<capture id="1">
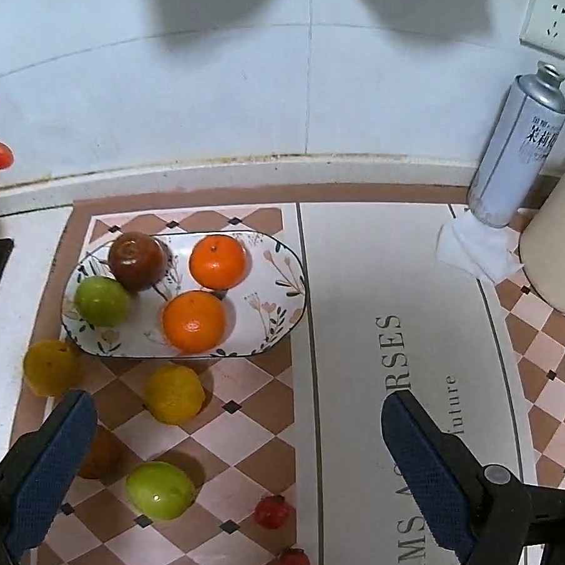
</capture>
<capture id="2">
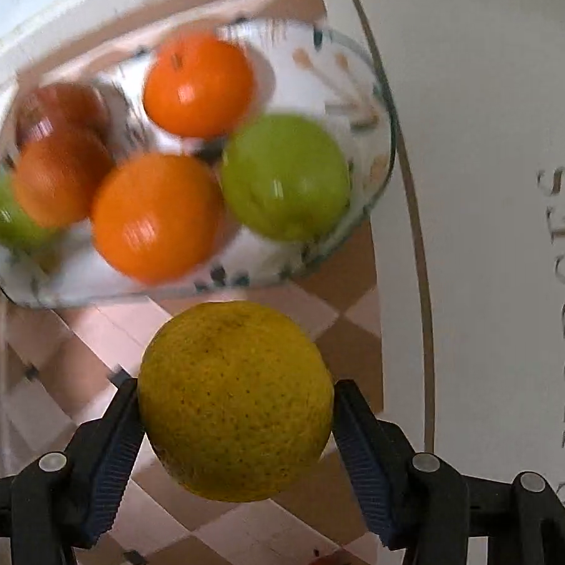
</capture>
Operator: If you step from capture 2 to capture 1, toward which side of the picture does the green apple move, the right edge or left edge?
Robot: Left edge.
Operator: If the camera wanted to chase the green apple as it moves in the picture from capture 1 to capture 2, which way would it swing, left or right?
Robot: Right.
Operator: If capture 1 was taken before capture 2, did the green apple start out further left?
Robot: Yes.
